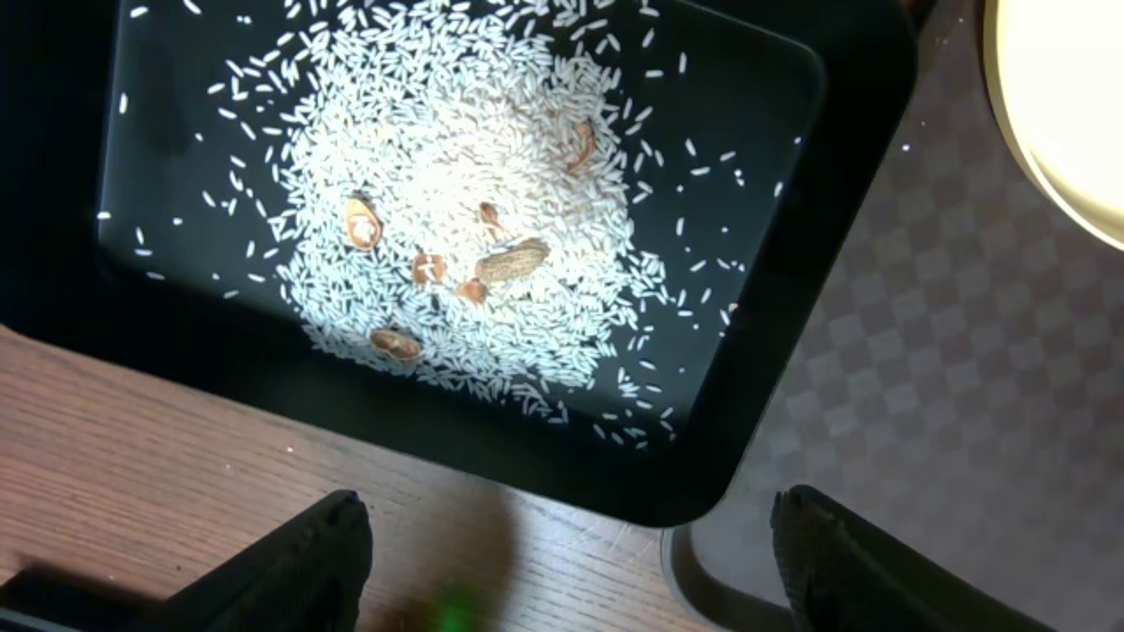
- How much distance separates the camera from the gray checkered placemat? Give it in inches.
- 9.0 inches.
